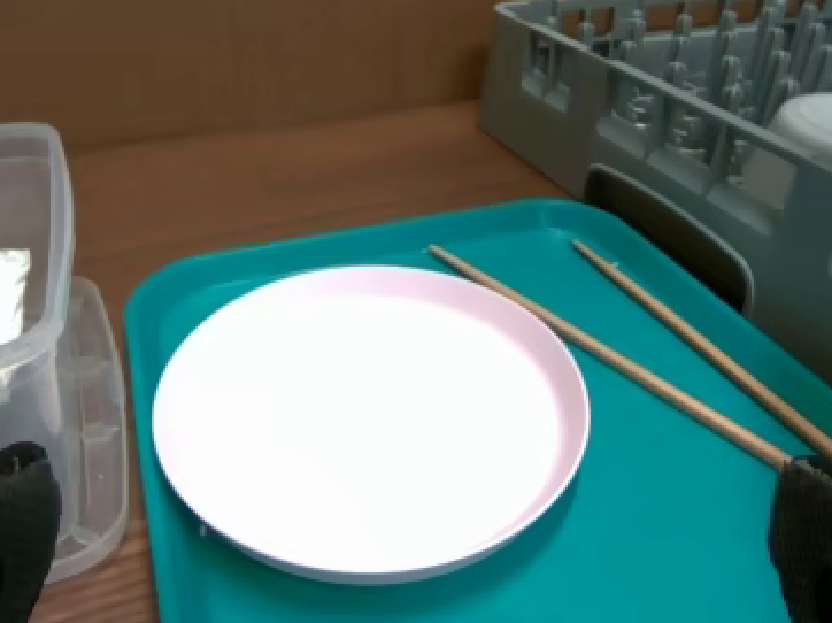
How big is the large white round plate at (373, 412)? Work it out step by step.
Physical size: about 18.1 cm
Edges: (152, 425), (587, 425)
Size in the image = 587 - 152 = 435 px
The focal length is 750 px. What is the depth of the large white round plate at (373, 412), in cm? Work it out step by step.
Distance from the camera = focal length * physical size / size in the image = 750 * 18.1 / 435 = 31.2 cm
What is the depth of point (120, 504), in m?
0.29
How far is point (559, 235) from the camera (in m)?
0.49
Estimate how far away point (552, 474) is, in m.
0.30
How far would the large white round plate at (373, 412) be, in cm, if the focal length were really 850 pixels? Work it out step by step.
Distance from the camera = focal length * physical size / size in the image = 850 * 18.1 / 435 = 35.4 cm
